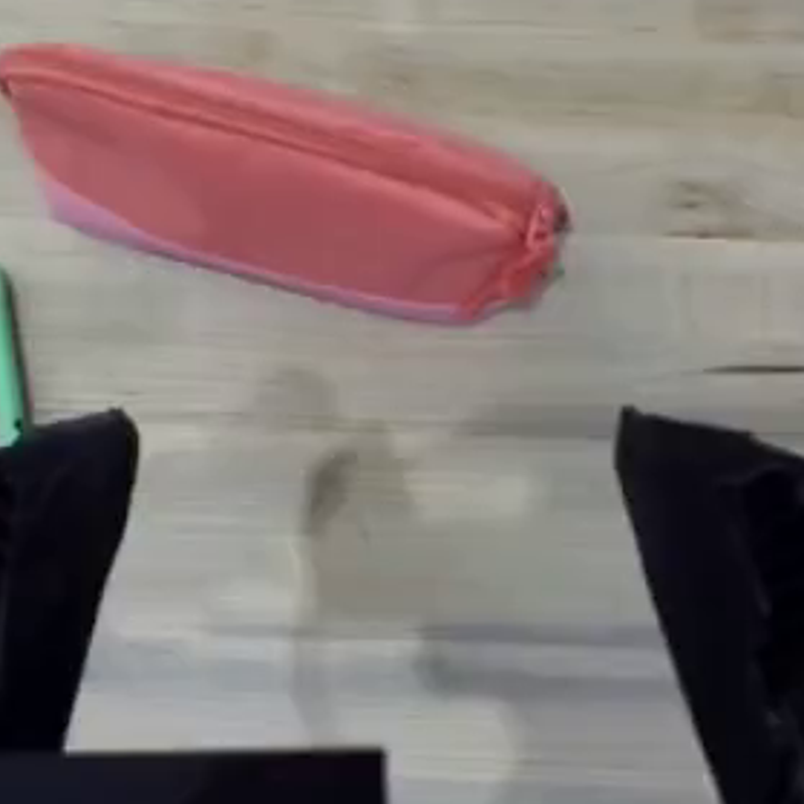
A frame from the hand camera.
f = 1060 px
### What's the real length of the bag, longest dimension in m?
0.216 m

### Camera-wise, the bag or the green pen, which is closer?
The bag

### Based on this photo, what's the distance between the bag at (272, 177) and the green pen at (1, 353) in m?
0.158 m

